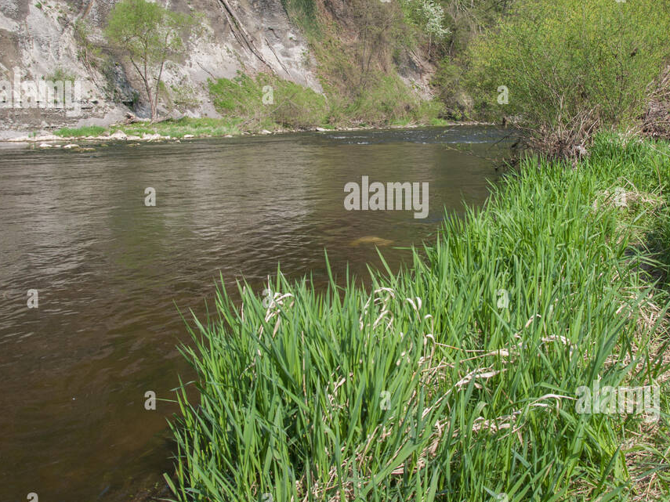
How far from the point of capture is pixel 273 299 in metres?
3.68

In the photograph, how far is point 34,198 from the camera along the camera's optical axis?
12.7 metres

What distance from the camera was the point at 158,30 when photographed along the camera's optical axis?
110ft

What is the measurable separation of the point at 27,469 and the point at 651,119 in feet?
42.9

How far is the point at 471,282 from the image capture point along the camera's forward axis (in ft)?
12.8

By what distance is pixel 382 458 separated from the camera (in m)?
2.51

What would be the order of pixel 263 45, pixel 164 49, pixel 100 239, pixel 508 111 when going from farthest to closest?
1. pixel 263 45
2. pixel 164 49
3. pixel 508 111
4. pixel 100 239

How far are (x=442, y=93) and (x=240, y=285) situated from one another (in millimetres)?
47168

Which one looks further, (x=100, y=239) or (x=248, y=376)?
(x=100, y=239)

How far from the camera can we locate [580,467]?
2.47 m

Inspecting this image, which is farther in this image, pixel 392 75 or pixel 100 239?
pixel 392 75

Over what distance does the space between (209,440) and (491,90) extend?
1540 cm

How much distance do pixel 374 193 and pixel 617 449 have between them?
1100cm

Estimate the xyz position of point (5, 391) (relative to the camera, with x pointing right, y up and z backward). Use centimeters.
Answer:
(-251, -108, -463)

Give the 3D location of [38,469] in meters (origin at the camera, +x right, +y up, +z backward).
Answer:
(-1.80, -1.34, -3.69)

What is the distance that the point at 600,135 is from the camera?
35.3ft

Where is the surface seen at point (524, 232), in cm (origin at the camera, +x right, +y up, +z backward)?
(181, 18, -524)

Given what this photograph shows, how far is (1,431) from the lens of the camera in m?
4.11

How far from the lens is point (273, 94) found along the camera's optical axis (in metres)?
37.4

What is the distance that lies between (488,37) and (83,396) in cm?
1574

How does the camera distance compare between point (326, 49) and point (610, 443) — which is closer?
point (610, 443)

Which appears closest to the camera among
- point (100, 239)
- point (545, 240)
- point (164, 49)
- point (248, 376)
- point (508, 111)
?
point (248, 376)

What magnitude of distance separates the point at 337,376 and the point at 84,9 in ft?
117
